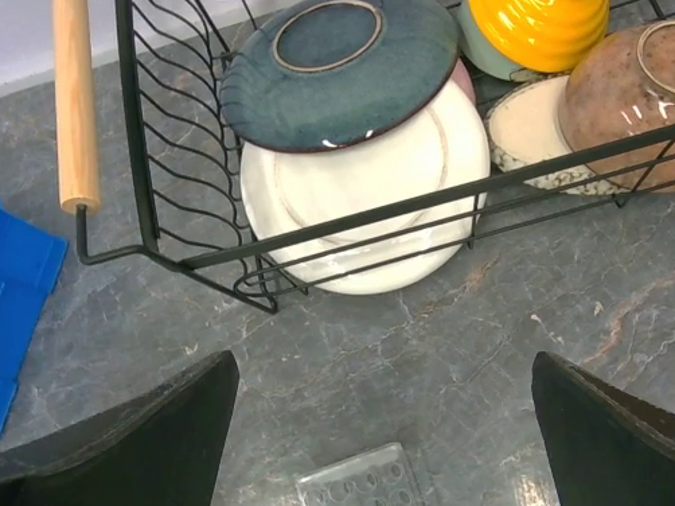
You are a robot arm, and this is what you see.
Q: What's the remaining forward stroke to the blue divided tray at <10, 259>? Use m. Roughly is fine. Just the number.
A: 0.22
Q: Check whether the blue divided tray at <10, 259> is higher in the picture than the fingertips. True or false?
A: True
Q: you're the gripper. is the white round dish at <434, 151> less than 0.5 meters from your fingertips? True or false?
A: True
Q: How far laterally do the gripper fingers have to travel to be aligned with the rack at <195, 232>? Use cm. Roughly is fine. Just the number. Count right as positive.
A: -17
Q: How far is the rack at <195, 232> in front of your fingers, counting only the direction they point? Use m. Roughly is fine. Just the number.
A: 0.27
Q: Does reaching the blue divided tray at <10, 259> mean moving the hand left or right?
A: left
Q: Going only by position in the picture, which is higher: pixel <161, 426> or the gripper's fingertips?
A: The gripper's fingertips
